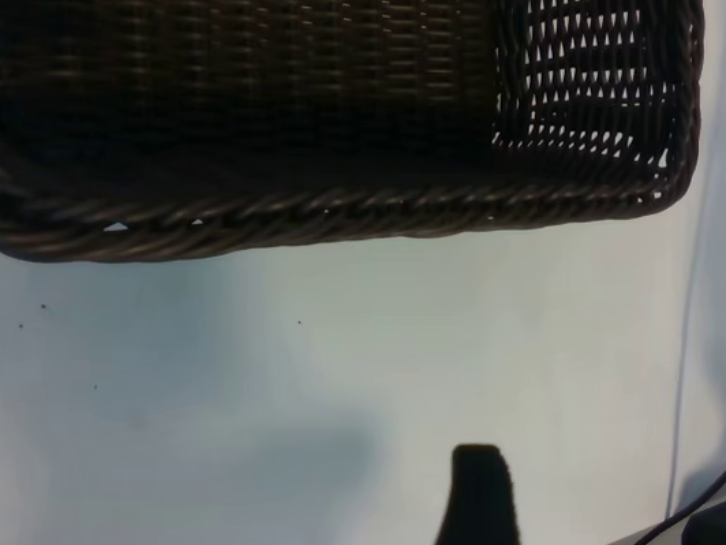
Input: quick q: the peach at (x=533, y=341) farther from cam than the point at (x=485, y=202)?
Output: No peach in this image.
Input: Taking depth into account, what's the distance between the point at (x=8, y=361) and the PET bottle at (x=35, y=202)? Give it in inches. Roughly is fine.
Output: Not in this picture.
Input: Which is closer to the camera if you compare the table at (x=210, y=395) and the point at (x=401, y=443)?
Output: table at (x=210, y=395)
